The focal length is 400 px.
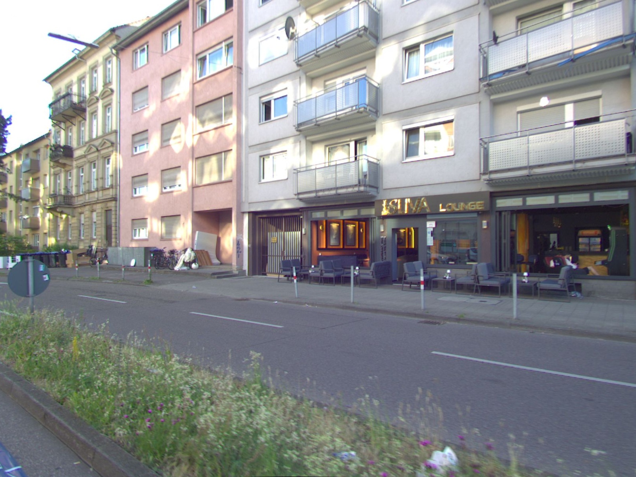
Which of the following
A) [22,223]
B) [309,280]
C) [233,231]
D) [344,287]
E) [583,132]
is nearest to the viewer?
[583,132]

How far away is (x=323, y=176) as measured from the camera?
15640mm

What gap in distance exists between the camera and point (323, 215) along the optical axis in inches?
684

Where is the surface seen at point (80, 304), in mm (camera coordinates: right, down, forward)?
(-6694, 1812, 10829)

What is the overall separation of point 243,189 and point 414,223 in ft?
30.1

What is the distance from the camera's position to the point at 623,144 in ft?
33.0

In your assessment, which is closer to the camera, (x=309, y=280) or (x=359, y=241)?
(x=309, y=280)

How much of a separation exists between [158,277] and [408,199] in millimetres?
13411

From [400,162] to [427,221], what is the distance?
2.29m

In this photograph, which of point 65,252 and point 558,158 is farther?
point 65,252

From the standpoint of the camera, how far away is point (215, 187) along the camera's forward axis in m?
20.7

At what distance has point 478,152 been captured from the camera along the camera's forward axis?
1302 cm

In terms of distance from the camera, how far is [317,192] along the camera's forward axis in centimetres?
1593

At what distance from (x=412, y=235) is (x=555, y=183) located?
14.3 metres

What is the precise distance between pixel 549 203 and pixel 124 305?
12550 millimetres

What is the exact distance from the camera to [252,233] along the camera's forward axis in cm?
1972

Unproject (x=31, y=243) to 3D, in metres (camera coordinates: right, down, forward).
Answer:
(-29.18, 0.51, 38.78)

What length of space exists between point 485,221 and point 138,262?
65.5 feet

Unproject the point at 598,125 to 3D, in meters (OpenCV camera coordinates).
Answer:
(7.07, -2.76, 10.43)

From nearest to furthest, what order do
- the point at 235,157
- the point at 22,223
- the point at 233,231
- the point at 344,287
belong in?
the point at 344,287, the point at 235,157, the point at 233,231, the point at 22,223

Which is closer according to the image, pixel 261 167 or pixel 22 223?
pixel 261 167

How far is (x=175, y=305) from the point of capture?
10.9 m

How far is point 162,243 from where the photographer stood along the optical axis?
2429 centimetres
